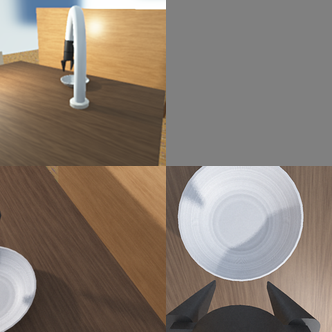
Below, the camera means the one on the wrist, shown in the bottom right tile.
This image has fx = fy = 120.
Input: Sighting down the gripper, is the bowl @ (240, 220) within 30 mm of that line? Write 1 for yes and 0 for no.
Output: 0
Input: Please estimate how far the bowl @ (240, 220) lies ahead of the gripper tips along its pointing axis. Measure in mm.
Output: 70
